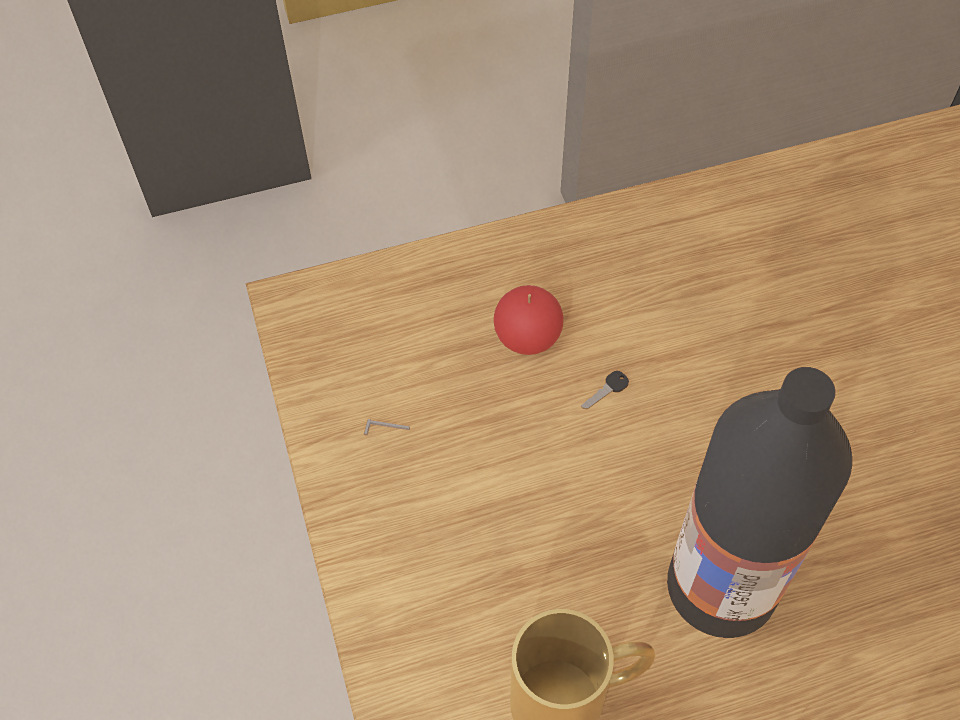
The camera's distance to the key at column 608, row 388 comes out to 105.4 centimetres.
The scene depth at the bottle at column 759, row 504 is 74.3 centimetres.
Of the mug at column 568, row 667 and the surface at column 773, row 498, the shallower in depth is the surface at column 773, row 498.
Of the two, the surface at column 593, row 225 and the surface at column 635, row 666, the farther is the surface at column 593, row 225.
